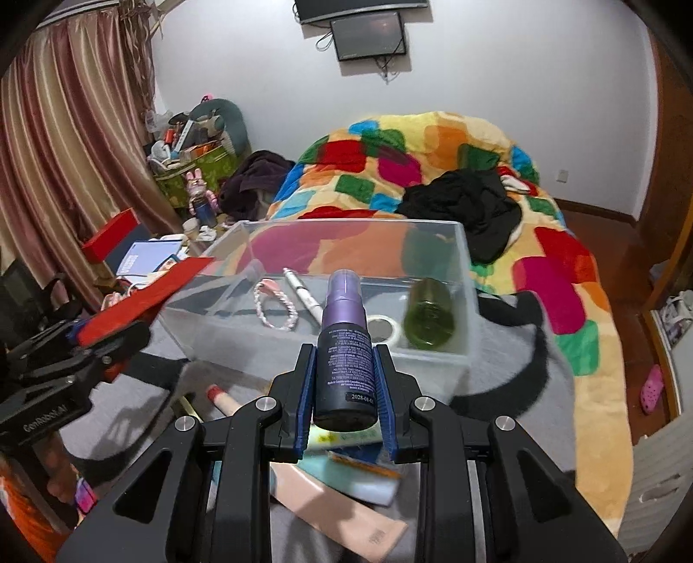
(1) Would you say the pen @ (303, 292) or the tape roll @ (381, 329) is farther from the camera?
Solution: the pen
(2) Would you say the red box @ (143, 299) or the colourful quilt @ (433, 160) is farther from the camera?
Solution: the colourful quilt
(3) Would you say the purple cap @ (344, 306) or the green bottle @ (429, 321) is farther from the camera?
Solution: the green bottle
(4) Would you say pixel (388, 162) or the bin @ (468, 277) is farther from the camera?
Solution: pixel (388, 162)
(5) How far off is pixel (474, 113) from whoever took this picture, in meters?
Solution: 1.204 m
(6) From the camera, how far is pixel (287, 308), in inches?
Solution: 11.1 in
